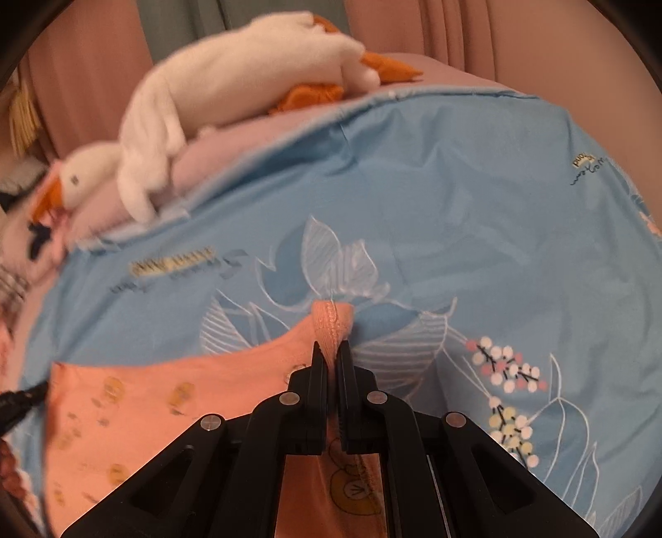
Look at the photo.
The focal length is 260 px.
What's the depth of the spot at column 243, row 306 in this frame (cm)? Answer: Around 18.9 cm.
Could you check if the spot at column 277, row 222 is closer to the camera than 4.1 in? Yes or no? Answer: No.
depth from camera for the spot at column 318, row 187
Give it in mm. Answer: About 271 mm from the camera.
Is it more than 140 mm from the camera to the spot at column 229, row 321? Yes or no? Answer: Yes.
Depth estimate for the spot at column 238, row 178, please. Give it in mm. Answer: The camera is 273 mm from the spot at column 238, row 178.
